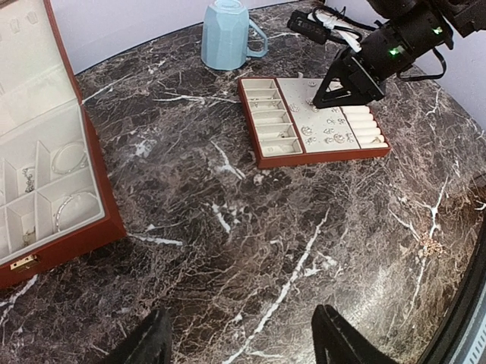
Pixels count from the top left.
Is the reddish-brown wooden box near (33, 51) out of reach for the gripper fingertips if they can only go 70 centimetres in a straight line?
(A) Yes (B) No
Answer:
B
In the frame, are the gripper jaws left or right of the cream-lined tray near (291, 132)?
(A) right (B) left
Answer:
B
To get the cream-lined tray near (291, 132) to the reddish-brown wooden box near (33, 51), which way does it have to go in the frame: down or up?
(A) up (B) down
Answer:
A
